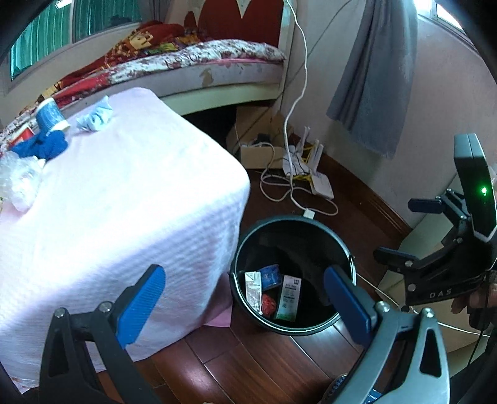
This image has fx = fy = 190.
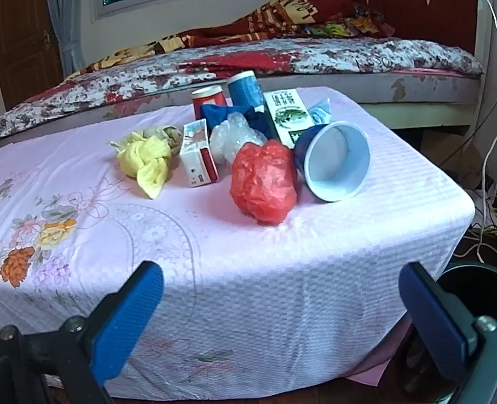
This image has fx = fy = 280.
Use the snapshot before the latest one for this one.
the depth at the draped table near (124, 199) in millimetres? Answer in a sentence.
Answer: Measured from the camera, the draped table near (124, 199) is 138 millimetres away.
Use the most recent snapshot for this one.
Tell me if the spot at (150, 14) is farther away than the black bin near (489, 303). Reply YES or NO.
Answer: YES.
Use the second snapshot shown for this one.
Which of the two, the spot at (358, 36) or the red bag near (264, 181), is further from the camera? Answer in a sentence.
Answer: Of the spot at (358, 36) and the red bag near (264, 181), the camera is farther from the spot at (358, 36).
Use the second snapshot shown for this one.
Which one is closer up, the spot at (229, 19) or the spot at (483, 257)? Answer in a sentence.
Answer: When the spot at (229, 19) and the spot at (483, 257) are compared by distance to the camera, the closer is the spot at (483, 257).
